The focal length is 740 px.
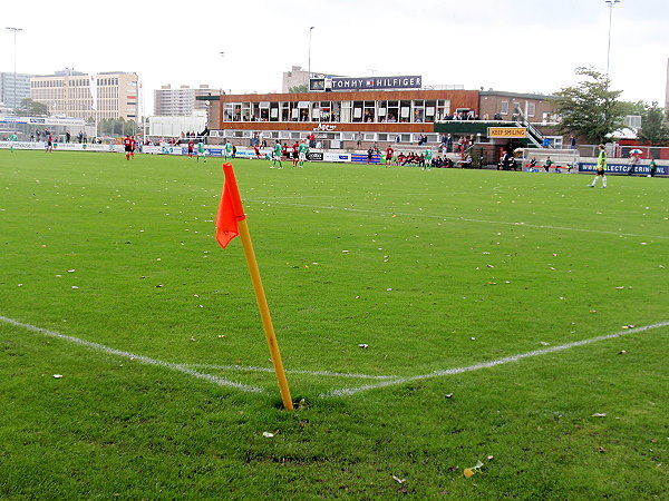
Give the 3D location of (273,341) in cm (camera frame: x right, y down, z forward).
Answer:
(-45, 67, 546)

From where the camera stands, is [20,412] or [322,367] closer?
[20,412]

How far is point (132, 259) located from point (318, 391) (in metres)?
6.73

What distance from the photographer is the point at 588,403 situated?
234 inches

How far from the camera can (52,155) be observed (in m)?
63.1

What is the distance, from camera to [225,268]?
11352 millimetres

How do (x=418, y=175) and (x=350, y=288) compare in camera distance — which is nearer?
(x=350, y=288)

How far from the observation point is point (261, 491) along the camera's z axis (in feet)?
14.6

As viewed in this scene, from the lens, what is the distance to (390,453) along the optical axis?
4.99 metres

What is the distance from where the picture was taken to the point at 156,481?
4.52 meters

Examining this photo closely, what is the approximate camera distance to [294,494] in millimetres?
4422

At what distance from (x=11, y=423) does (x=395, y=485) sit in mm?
2759

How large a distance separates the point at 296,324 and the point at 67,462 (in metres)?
3.67

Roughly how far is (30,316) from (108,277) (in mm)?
2342

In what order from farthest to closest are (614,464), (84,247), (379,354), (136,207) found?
(136,207), (84,247), (379,354), (614,464)

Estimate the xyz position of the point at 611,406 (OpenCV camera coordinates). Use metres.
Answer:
(2.21, 1.25, 5.88)

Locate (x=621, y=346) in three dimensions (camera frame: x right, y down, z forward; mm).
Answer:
(2942, 988, 7570)

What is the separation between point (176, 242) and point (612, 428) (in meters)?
10.1

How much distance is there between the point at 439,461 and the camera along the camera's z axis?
4.89 metres

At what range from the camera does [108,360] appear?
671cm

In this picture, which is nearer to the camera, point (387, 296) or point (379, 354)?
point (379, 354)

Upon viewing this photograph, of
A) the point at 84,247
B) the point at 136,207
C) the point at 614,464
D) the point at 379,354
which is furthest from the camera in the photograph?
the point at 136,207

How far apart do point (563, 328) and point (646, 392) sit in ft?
6.69
